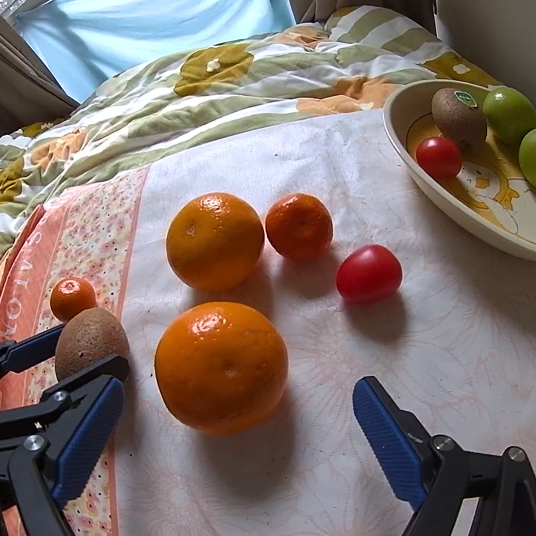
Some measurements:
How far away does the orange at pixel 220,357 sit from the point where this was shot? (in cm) 11.4 cm
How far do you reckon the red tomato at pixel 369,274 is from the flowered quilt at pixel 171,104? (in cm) 78.4 cm
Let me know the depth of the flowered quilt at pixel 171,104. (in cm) 67.6 cm
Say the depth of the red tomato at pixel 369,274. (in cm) 13.6 cm
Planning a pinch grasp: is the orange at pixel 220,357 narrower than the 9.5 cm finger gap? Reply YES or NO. YES
